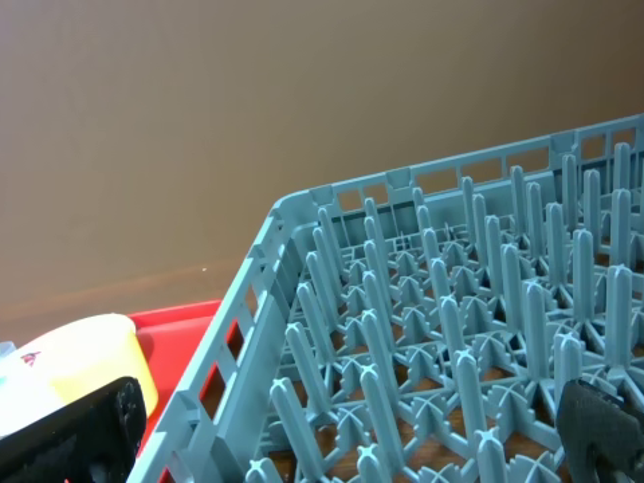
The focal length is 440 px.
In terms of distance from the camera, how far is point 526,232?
467 mm

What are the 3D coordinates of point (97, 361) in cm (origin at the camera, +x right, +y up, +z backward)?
(-17.8, -9.6, -35.7)

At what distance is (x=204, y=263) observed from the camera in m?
0.688

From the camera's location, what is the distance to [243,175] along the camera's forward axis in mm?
624

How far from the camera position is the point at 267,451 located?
1.040ft

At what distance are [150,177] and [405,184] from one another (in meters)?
0.365

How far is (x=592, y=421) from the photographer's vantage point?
7.9cm

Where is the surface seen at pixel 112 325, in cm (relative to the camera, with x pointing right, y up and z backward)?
(-24.7, -9.9, -52.9)

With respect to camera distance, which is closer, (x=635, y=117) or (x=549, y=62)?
(x=635, y=117)

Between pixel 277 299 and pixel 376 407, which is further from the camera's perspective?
pixel 277 299

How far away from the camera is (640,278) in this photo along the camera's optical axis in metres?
0.351

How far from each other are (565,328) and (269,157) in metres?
0.433

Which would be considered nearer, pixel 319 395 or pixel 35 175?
pixel 319 395

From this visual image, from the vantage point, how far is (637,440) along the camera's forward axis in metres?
0.067

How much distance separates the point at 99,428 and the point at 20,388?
50.4cm

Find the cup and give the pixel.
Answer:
[61,369]

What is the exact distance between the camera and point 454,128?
0.571m

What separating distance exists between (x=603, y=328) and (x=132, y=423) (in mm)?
344
